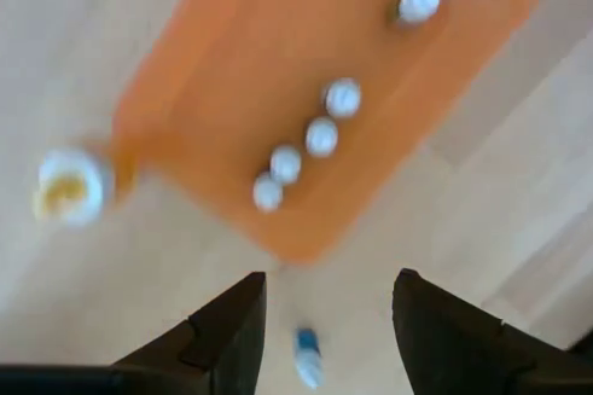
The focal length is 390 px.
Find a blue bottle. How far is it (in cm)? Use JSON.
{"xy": [307, 358], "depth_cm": 27.7}
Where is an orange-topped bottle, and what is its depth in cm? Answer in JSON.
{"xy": [70, 187], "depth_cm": 15.9}
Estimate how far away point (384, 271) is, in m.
0.288
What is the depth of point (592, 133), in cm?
26.4
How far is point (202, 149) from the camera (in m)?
0.252
